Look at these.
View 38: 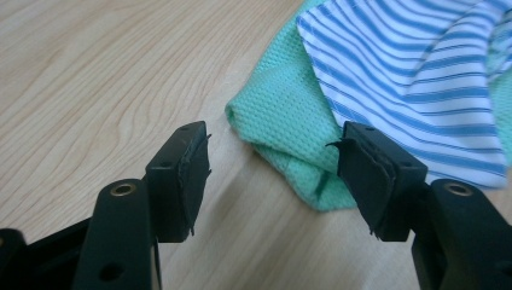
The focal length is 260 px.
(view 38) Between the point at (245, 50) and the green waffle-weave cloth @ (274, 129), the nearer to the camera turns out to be the green waffle-weave cloth @ (274, 129).
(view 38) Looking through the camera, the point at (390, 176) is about 0.070 metres away.
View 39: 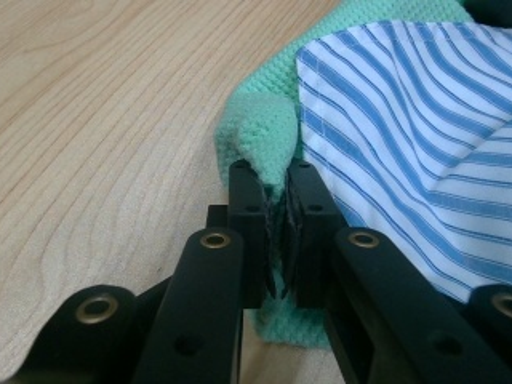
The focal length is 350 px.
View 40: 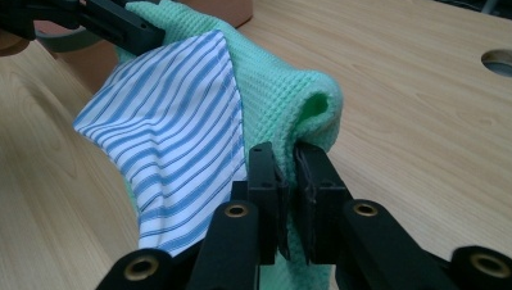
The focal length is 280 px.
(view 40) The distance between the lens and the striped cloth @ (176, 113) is 0.152 metres.
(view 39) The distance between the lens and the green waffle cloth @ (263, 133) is 0.100 metres.
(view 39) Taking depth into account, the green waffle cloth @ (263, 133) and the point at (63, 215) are 0.074 metres apart.
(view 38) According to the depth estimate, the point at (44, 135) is 0.136 metres from the camera.
